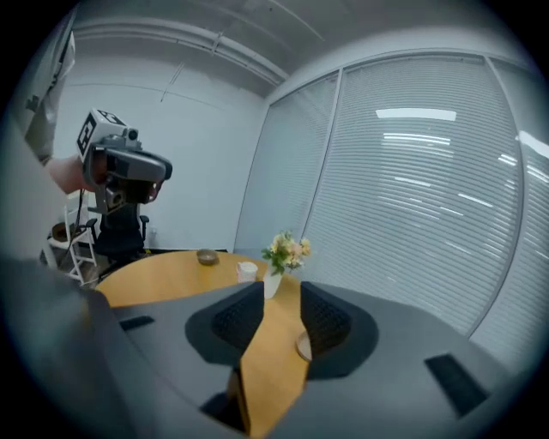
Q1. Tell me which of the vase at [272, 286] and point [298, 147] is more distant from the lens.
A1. Point [298, 147], it's more distant.

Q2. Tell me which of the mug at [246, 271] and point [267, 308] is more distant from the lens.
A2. The mug at [246, 271], it's more distant.

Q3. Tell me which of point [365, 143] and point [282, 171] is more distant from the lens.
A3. Point [282, 171], it's more distant.

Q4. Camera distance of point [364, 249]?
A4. About 57.8 centimetres from the camera.

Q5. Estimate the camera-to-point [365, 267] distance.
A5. Roughly 56.1 centimetres from the viewpoint.

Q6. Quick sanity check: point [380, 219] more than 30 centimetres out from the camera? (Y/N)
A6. Y.

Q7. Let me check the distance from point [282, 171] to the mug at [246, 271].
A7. Estimated: 88.3 centimetres.

